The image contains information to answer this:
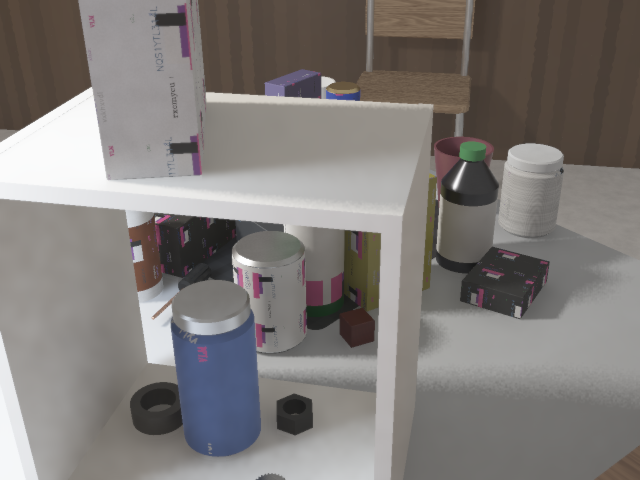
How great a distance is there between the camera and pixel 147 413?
66.5cm

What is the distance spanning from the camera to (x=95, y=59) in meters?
0.420

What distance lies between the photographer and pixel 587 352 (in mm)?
786

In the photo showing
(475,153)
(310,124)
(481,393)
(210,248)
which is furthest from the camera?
(210,248)

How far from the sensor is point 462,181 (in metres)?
0.882

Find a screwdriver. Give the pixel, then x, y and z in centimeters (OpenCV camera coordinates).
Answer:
(189, 278), at (-15.3, 4.5, 88.5)

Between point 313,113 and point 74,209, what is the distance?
8.00 inches

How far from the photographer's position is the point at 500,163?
3.403m

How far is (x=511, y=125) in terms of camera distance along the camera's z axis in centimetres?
335.2

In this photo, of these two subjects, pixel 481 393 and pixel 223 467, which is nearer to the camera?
pixel 223 467

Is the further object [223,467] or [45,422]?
[223,467]

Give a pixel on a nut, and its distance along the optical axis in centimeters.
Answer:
[297,408], 68.8 centimeters

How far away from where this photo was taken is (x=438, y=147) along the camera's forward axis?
1066 millimetres

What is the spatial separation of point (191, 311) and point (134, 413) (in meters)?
0.141

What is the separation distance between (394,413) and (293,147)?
0.184 meters

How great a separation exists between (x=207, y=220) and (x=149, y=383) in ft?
0.892

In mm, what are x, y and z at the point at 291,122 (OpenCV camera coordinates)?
(-20, -84, 543)

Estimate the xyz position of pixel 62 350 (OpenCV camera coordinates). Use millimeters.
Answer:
(-203, 87, 596)

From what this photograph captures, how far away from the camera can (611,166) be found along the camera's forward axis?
335.1 cm
